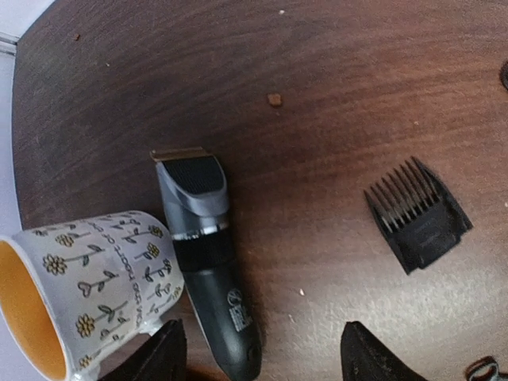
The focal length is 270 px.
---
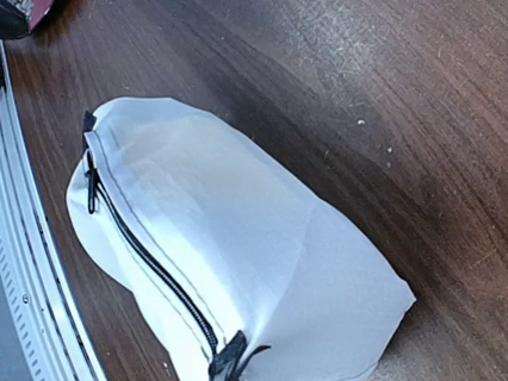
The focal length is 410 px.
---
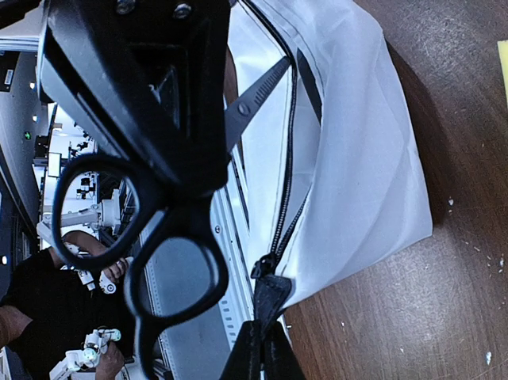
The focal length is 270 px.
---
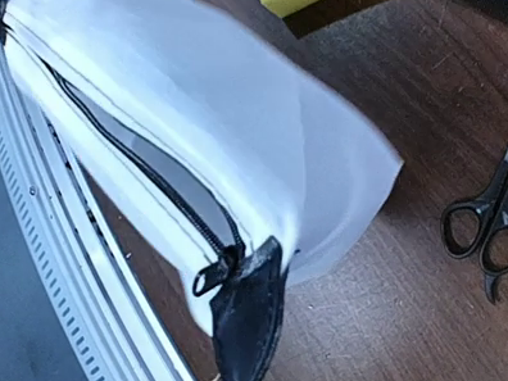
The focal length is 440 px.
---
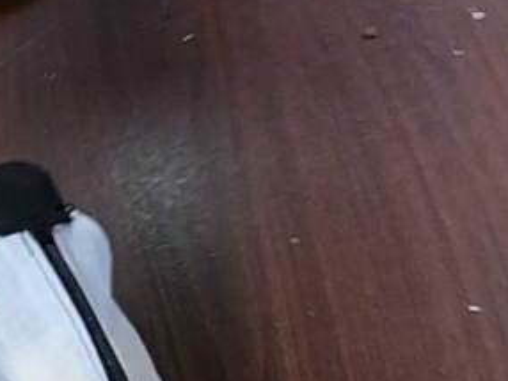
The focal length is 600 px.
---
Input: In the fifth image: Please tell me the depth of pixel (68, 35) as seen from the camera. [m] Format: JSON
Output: {"answer_m": 0.390}
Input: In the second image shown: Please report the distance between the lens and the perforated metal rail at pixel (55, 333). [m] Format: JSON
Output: {"answer_m": 0.339}
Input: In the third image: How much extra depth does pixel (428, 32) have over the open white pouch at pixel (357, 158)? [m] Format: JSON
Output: {"answer_m": 0.047}
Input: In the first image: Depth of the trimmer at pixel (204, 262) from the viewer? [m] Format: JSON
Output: {"answer_m": 0.152}
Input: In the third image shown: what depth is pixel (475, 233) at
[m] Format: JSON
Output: {"answer_m": 0.120}
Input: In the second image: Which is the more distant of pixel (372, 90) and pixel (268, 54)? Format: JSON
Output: {"answer": "pixel (268, 54)"}
